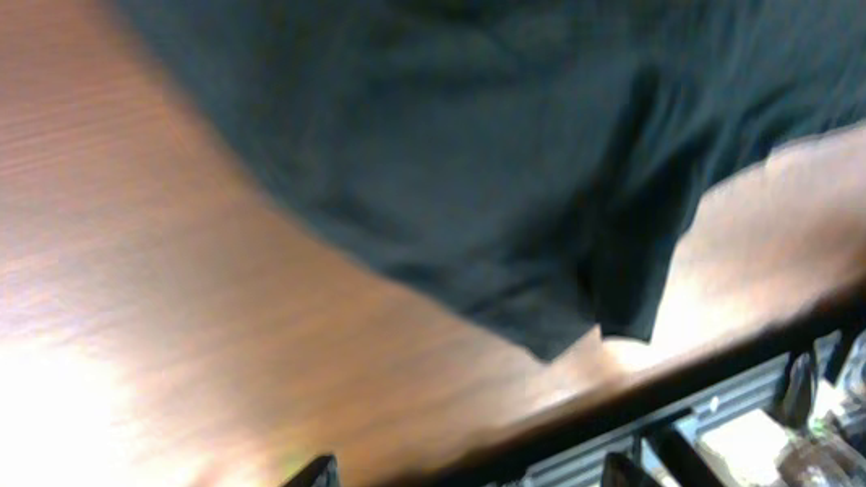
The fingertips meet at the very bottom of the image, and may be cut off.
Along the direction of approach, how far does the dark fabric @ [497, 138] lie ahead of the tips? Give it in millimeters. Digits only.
156
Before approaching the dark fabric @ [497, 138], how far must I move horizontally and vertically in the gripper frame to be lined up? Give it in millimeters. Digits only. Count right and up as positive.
(10, 33)
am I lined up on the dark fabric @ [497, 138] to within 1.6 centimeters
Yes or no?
No.
